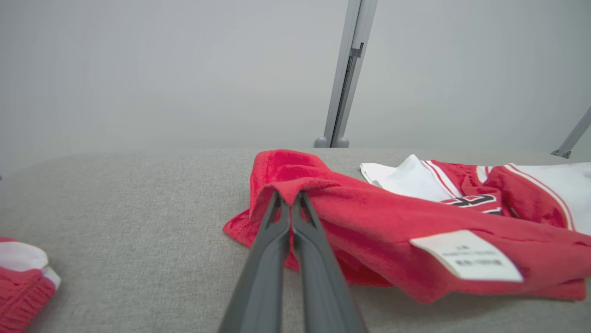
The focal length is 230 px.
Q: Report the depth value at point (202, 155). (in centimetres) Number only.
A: 32.3
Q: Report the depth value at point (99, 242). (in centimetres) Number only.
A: 18.1
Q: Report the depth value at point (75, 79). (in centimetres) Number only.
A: 50.8
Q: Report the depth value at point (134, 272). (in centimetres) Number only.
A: 16.3
